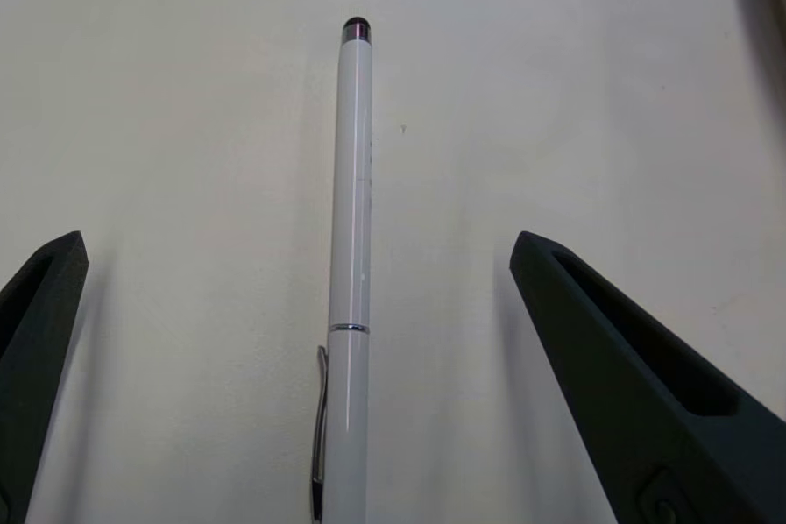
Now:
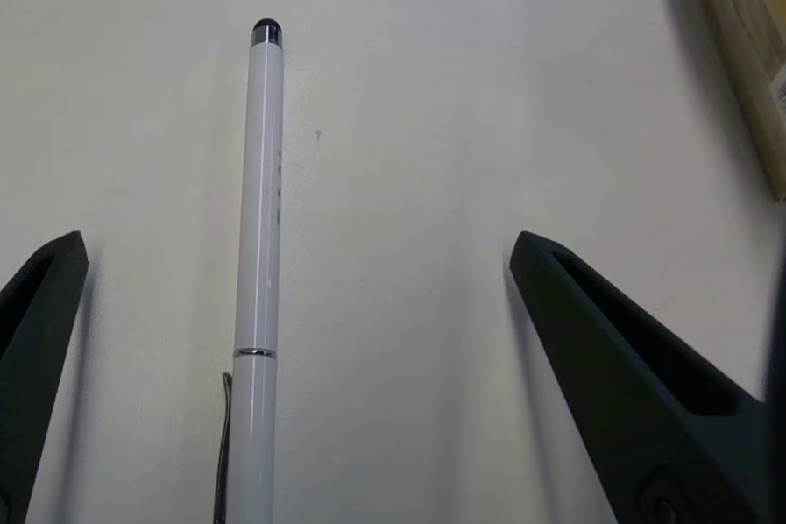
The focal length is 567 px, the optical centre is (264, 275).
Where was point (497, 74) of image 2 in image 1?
[575, 77]
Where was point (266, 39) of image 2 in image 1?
[357, 37]
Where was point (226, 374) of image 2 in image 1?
[321, 348]
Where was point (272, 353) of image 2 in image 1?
[365, 329]
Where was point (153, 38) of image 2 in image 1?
[247, 30]
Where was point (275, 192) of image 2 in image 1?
[366, 180]
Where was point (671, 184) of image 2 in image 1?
[742, 188]
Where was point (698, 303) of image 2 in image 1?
[767, 302]
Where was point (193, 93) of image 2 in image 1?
[285, 84]
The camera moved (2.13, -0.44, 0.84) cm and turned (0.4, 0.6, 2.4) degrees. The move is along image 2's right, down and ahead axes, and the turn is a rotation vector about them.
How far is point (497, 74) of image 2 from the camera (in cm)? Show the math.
Same point in image 1: (575, 77)
Lens distortion: small
Corrected for the turn = (575, 77) rotated by (-0.4, -0.6, -2.4) degrees = (558, 70)
Disparity in x = 558 − 497 = 61 px
Pixels from centre = 558 − 264 = 294 px
Depth = (focal length × move right − pixels from centre × move ahead) / disparity = (567 × 2.13 − 294 × 0.84) / 61 = (1207.71 − 246.96) / 61 = 960.75 / 61 = 15.8 cm
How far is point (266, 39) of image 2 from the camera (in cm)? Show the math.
Same point in image 1: (357, 37)
Lens distortion: small
Corrected for the turn = (357, 37) rotated by (-0.4, -0.6, -2.4) degrees = (341, 38)
Disparity in x = 341 − 266 = 75 px
Pixels from centre = 341 − 264 = 77 px
Depth = (focal length × move right − pixels from centre × move ahead) / disparity = (567 × 2.13 − 77 × 0.84) / 75 = (1207.71 − 64.68) / 75 = 1143.03 / 75 = 15.2 cm
